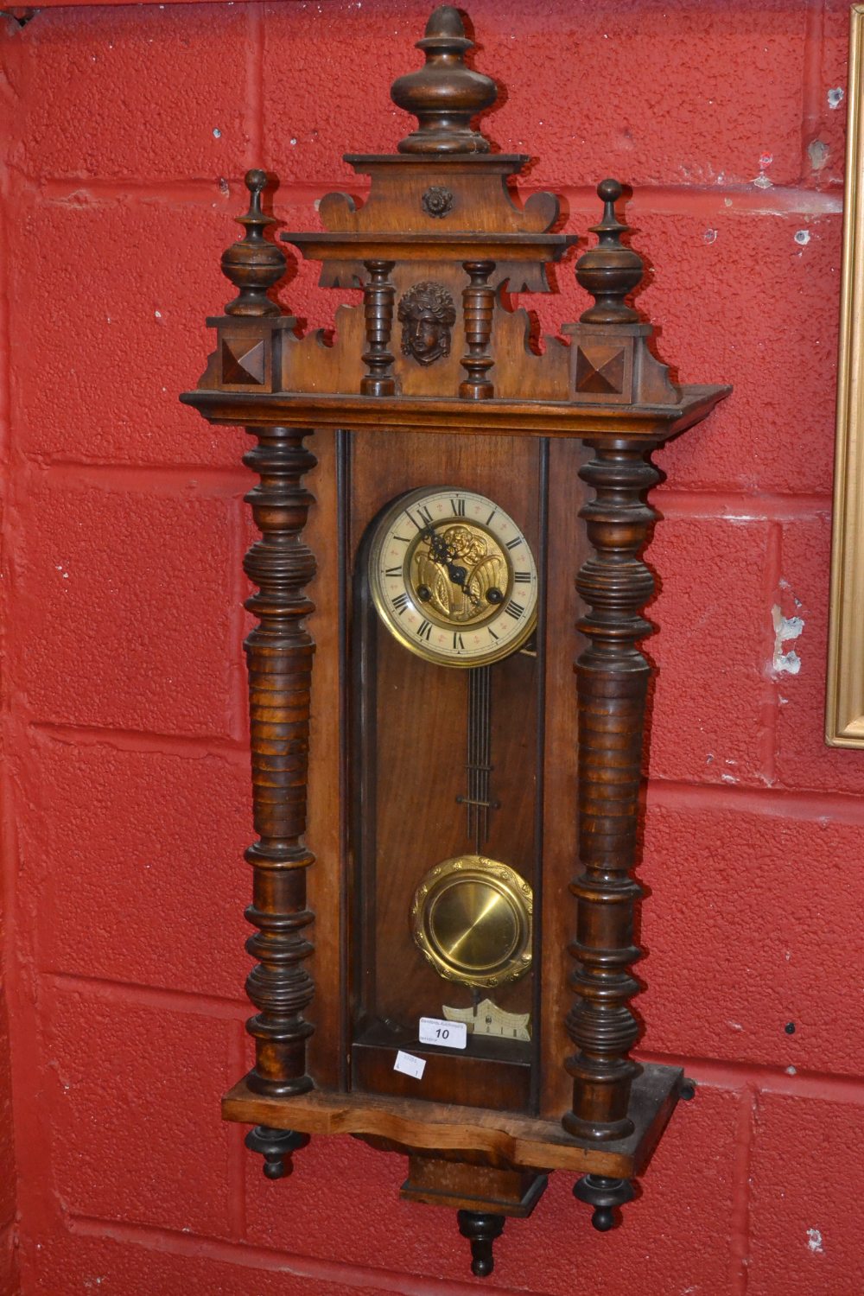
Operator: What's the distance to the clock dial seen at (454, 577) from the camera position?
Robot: 203.4 cm
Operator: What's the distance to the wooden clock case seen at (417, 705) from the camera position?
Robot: 208.3 cm
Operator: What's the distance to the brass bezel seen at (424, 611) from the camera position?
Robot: 204.8 cm
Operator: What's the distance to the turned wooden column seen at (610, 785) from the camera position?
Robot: 199.3 cm
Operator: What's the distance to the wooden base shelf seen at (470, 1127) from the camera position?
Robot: 204.5 cm
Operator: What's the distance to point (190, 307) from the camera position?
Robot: 226.9 cm
